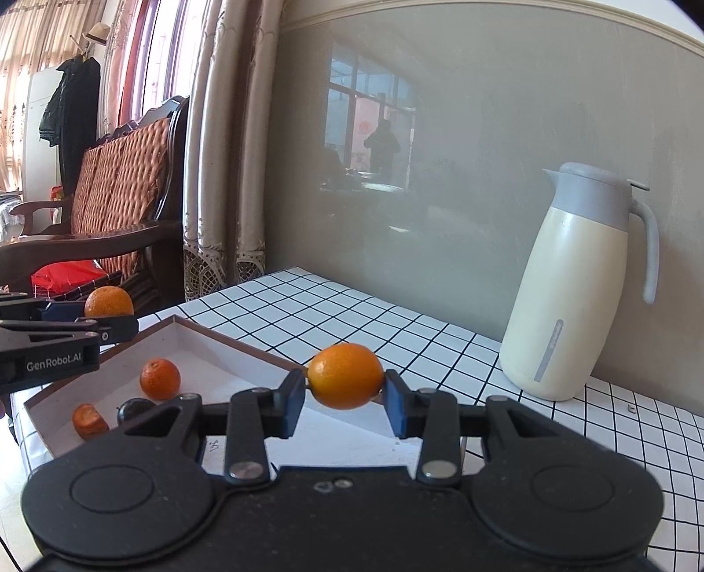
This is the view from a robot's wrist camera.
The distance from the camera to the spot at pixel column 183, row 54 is 40in.
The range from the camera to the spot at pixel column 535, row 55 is 12in.
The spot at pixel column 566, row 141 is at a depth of 13in.
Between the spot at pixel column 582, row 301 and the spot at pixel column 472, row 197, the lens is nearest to the spot at pixel column 582, row 301.
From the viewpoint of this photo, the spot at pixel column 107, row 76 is 47in away.
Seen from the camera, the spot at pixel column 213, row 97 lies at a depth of 20in.
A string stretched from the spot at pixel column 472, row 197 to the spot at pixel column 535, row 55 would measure 10in.
